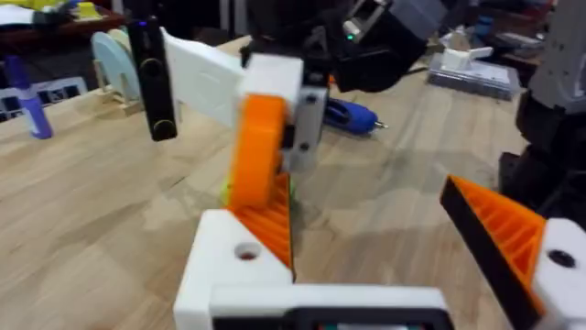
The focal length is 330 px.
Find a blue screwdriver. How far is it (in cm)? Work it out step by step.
Pixel: (352, 115)
Opposite edges: (347, 131), (357, 103)
Size in pixels = √((357 − 347)² + (131 − 103)²) = 30 px
Actual size ≈ 4.8 cm
Distance = focal length × actual size / size in pixels = 330 × 4.8 / 30 = 52.8 cm
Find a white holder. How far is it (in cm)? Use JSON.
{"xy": [117, 94], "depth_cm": 59.5}
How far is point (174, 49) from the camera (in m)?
0.29
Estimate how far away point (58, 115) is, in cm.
54.8
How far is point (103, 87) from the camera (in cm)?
59.5
